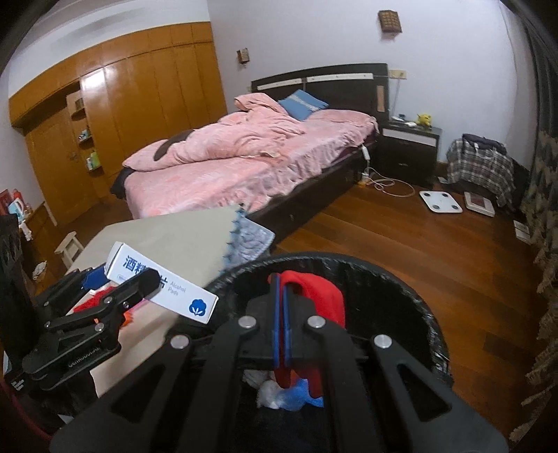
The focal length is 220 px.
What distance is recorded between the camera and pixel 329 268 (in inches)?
12.79

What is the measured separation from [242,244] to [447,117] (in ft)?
6.436

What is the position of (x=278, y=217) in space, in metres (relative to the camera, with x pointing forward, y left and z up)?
(1.094, 0.008, 0.058)

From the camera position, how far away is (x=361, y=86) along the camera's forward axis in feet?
5.330

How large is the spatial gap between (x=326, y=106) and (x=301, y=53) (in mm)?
795

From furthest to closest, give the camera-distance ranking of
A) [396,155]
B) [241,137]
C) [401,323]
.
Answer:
[396,155] > [241,137] > [401,323]

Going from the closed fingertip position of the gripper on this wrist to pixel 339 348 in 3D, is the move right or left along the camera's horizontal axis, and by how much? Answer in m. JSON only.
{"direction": "right", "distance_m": 0.019}

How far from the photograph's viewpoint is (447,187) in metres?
1.383

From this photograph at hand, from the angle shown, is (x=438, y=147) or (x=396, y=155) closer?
(x=438, y=147)

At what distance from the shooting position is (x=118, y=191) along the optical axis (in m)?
1.569

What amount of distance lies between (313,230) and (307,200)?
181mm

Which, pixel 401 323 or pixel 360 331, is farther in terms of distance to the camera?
pixel 360 331

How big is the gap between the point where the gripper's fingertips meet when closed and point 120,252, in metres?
0.137

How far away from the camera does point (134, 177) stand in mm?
1334

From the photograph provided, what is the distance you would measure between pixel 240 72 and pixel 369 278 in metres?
3.494

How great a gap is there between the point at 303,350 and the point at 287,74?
9.243 ft

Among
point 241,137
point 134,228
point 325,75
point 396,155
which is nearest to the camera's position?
point 134,228

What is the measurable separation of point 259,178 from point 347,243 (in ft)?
1.876

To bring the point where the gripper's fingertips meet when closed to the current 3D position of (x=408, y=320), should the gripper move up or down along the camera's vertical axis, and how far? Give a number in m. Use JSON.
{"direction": "down", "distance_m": 0.087}

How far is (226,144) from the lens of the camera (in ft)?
3.564

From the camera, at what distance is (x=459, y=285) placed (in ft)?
2.372

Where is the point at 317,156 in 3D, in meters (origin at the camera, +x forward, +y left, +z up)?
(1.220, -0.225, 0.435)

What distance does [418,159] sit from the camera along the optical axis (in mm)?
1363

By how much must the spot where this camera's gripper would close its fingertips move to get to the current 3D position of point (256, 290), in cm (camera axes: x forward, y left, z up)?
(20.8, 4.0, -6.5)

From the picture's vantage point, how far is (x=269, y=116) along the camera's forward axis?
4.554 feet

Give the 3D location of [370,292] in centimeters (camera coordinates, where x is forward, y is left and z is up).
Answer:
(29.3, -13.7, -9.6)

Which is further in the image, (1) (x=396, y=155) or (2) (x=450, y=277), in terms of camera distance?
(1) (x=396, y=155)
